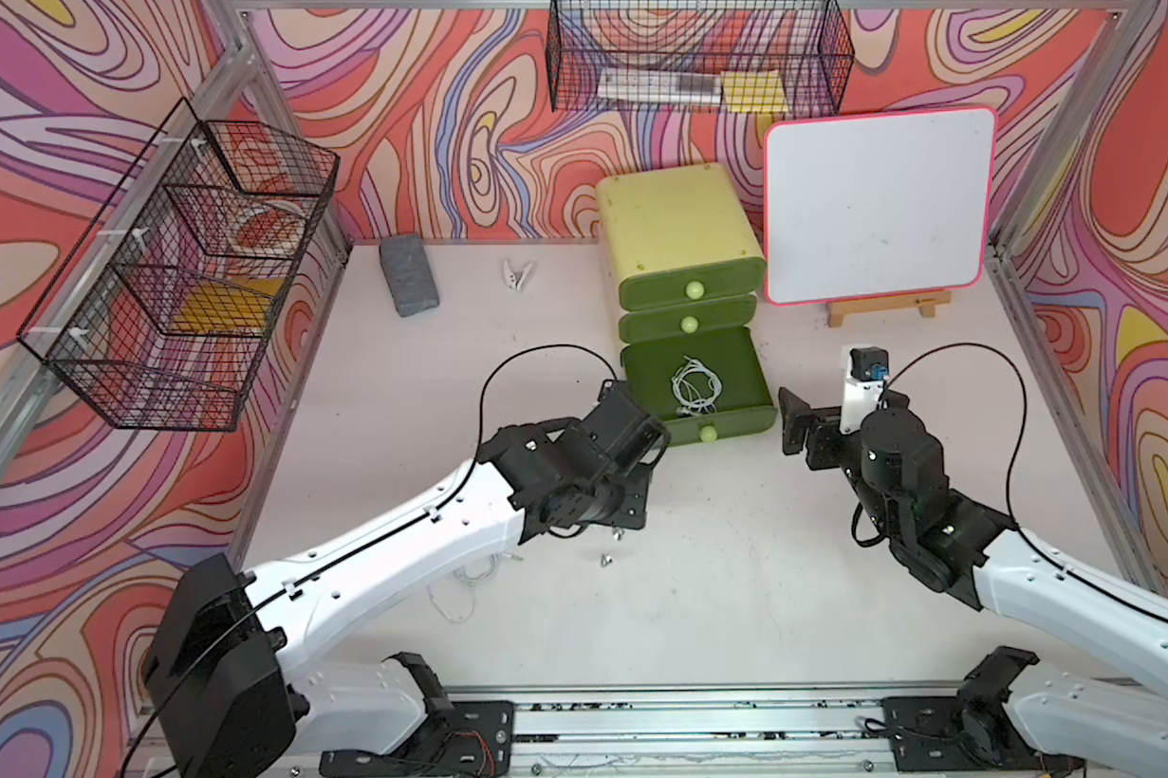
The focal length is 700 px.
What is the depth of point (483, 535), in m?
0.50
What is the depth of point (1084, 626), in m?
0.51
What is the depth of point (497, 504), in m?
0.51
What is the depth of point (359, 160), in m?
1.13
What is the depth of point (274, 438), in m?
1.04
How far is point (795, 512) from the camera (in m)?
0.92
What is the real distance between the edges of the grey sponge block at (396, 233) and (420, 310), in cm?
16.2
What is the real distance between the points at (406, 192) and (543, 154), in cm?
25.1
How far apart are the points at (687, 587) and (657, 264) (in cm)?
40.3
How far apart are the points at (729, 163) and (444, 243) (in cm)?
52.8
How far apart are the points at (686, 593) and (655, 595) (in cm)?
3.9
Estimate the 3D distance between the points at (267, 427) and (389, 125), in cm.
49.2
